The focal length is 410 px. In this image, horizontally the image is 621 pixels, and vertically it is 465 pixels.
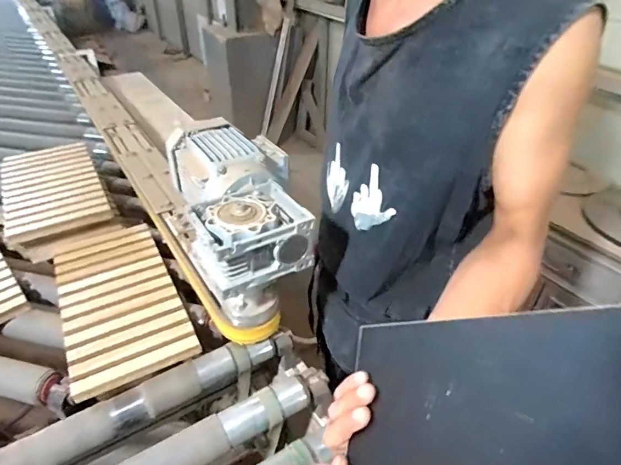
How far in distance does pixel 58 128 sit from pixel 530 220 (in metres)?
1.76

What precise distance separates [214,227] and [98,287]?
13.47 inches

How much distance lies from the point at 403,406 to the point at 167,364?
39.2cm

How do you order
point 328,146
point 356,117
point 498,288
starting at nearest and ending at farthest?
1. point 498,288
2. point 356,117
3. point 328,146

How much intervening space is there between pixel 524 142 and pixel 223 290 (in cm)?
40.9

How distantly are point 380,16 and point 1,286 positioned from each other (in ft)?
2.56

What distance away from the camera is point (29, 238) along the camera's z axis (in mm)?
753

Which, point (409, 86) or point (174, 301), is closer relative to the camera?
point (409, 86)

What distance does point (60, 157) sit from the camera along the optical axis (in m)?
0.97

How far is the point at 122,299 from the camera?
0.70 metres

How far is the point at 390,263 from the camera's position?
1.945ft

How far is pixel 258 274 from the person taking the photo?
56.1 centimetres

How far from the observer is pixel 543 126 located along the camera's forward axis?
1.577 feet

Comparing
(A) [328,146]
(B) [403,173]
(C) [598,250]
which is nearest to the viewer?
(B) [403,173]

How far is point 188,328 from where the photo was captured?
65.4 cm

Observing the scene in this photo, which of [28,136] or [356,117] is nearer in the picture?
[356,117]

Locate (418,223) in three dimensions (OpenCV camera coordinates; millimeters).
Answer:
(146, -13, 571)

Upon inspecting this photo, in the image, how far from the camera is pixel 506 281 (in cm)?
48.7

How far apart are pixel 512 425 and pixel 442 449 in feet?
0.20

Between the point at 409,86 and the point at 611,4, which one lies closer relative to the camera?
the point at 409,86

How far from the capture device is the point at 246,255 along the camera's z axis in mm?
540

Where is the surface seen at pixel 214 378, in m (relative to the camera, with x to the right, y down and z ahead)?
(-0.149, 0.226, 0.634)

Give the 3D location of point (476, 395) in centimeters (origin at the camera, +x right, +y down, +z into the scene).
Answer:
(12.4, 12.2, 31.7)
